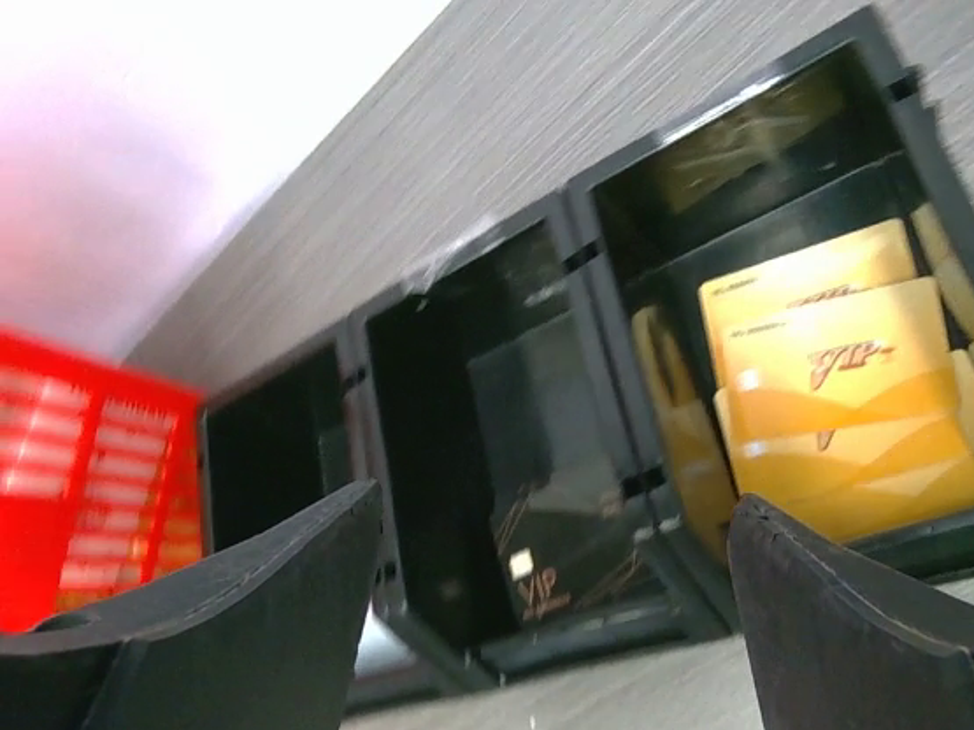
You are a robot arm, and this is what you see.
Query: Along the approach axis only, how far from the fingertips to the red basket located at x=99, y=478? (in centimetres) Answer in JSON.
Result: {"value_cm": 12.2}
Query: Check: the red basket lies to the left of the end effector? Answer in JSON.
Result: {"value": true}
